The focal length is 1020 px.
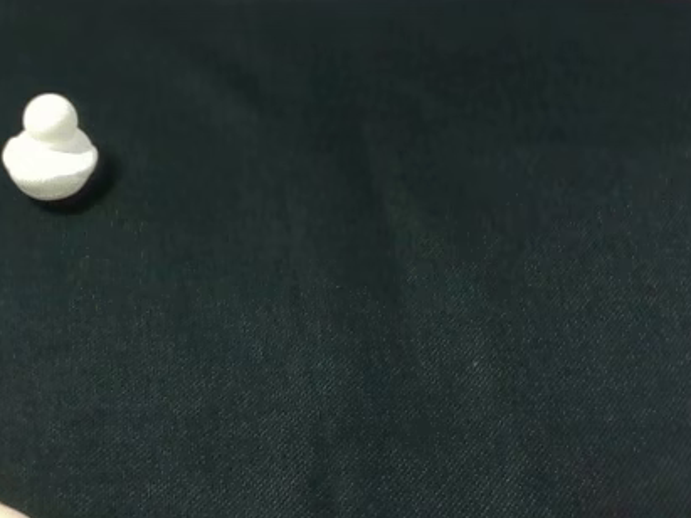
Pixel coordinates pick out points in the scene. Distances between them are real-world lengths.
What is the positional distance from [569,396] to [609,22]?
0.975 feet

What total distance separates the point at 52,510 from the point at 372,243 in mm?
203

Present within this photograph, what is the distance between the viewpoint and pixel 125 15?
2.018 ft

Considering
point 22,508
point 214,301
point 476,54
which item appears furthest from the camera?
point 476,54

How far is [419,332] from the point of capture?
1.580ft

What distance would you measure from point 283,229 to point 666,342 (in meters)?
0.191

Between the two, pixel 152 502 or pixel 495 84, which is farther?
pixel 495 84

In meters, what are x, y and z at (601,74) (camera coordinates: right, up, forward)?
(0.154, 0.111, 0.628)

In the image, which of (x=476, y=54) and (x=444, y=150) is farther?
(x=476, y=54)

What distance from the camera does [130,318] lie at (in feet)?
1.533

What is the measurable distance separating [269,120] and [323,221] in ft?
0.265

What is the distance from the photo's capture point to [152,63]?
589mm

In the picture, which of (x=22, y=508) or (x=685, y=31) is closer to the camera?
(x=22, y=508)

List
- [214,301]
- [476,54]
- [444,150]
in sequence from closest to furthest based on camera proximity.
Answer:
[214,301]
[444,150]
[476,54]

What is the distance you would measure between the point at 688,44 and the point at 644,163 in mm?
125

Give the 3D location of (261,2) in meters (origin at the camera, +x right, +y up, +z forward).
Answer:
(-0.053, 0.161, 0.639)

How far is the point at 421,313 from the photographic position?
1.606ft

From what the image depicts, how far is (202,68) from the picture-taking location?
591 millimetres

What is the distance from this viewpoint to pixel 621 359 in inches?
19.13

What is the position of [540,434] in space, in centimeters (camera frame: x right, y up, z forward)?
(8.4, -7.6, 45.3)

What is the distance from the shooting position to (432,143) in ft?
1.873

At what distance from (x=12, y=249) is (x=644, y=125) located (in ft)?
1.176

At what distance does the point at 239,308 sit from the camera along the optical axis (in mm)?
478
